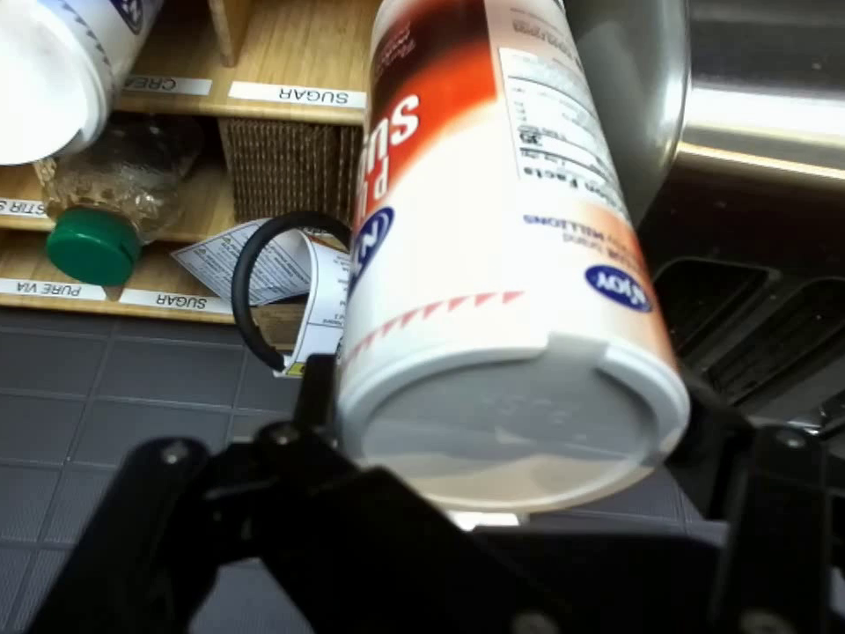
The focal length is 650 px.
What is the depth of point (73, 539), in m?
0.40
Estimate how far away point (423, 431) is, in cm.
13.5
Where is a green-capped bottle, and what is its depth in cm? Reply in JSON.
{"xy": [93, 247], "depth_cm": 30.9}
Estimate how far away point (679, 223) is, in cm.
22.8
